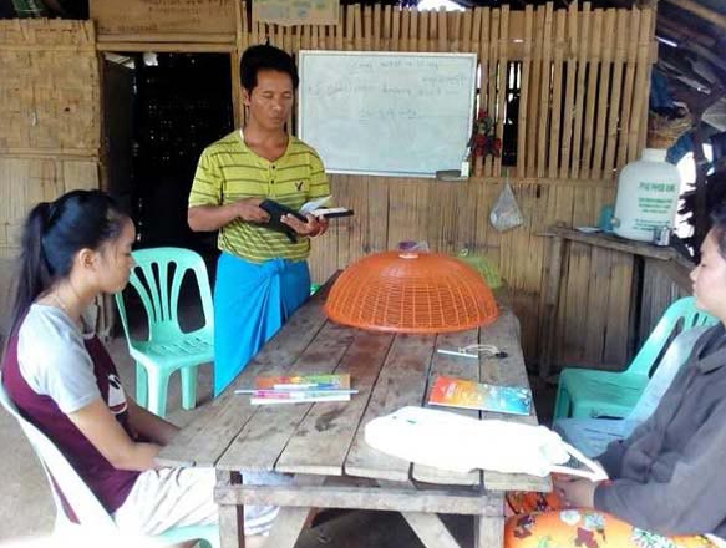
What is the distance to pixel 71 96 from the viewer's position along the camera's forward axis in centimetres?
443

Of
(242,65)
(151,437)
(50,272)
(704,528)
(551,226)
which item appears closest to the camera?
(704,528)

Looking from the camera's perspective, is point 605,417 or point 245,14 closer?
point 605,417

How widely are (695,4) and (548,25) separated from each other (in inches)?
36.1

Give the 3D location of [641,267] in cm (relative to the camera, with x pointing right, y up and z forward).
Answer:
(161, 4, 404)

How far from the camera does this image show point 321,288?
3.06 metres

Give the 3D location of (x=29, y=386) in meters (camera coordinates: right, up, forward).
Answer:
(-0.76, -0.26, 1.62)

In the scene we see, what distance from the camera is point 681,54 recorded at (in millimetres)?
5487

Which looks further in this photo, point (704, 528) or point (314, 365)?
point (314, 365)

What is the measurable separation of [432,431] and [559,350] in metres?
2.84

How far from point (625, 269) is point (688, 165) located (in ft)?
23.0

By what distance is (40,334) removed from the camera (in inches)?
63.9

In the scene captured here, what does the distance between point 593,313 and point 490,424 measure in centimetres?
274

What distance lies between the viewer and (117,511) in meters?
1.74

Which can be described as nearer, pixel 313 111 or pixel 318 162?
pixel 318 162

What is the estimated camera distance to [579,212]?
4063 mm

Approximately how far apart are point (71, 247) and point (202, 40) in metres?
2.80

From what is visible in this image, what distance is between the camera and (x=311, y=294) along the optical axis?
119 inches

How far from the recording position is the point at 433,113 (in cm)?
407

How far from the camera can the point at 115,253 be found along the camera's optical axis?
180 cm

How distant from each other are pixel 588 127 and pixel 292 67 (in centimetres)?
206

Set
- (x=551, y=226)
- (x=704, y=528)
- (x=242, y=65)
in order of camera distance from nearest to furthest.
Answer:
(x=704, y=528) → (x=242, y=65) → (x=551, y=226)

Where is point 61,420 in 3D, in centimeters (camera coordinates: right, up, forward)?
(-71, -34, 166)
